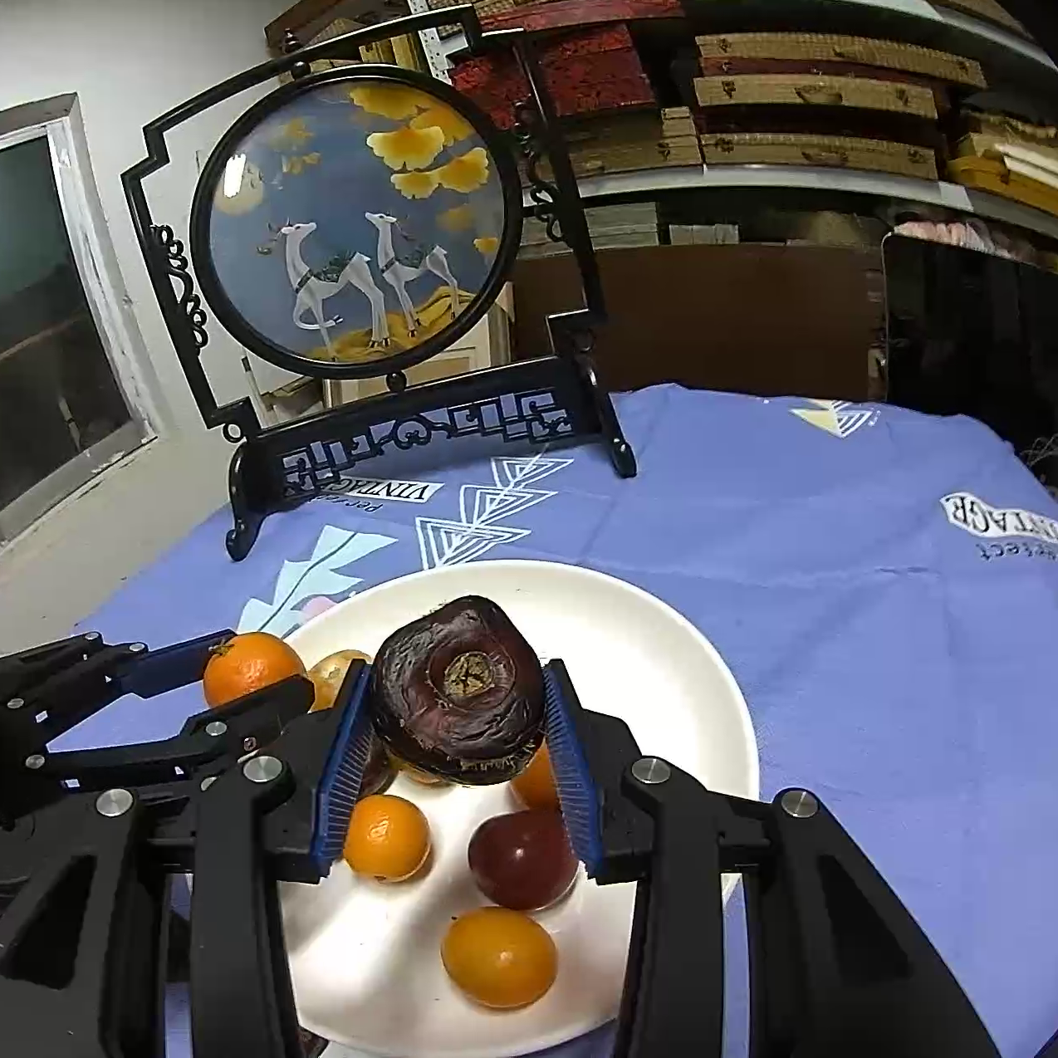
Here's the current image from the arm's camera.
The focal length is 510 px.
<question>A curtain drawn sideways across the camera's view hides the dark wrinkled fruit located at <457, 684> sooner than the orange fruit located at <250, 662>. Was it drawn from the left or right?</question>
<answer>right</answer>
<question>A rope from the camera is just long enough to reach the dark wrinkled fruit located at <457, 684>. Would it reach the orange fruit located at <250, 662> too?</question>
<answer>no</answer>
